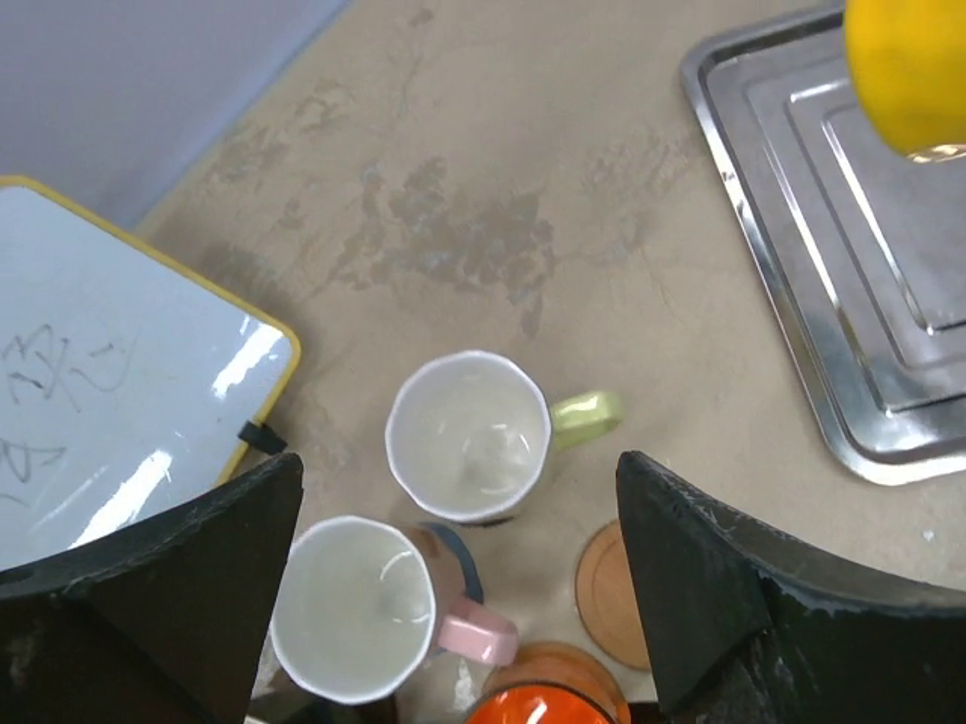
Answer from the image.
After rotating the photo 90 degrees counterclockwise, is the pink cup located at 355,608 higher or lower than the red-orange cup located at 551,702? lower
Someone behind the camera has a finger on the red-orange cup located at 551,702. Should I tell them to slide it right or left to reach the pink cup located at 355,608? left
